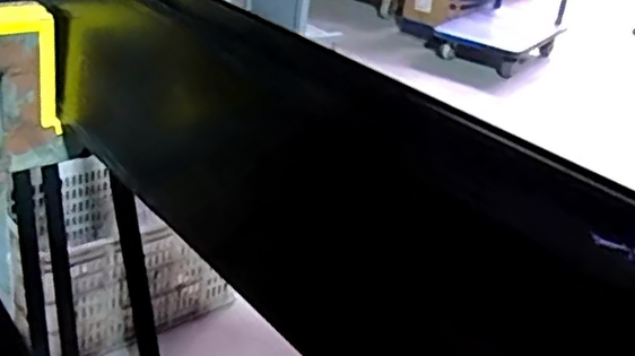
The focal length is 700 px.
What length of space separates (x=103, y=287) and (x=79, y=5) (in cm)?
97.8

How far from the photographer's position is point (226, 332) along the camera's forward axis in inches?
64.29

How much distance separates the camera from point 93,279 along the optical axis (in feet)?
4.652

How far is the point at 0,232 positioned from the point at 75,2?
22.8cm

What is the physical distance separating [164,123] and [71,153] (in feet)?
0.311

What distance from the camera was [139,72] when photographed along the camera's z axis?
1.915ft

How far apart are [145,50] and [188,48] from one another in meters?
0.041

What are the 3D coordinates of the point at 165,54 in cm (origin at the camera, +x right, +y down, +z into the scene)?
(-13.3, -10.7, 60.0)

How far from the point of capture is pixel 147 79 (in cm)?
58.9

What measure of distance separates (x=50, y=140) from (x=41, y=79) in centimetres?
5.9

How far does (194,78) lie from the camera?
2.023ft

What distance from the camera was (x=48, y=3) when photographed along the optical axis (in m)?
0.560

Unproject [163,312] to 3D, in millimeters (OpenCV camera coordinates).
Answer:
(-346, 298, 1581)

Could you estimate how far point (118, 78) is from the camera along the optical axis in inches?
22.38

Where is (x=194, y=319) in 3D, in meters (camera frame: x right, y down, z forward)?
(-0.285, 0.324, 1.644)

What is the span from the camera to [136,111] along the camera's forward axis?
578 millimetres

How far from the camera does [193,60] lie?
2.021 ft

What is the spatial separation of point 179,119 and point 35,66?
0.127 m
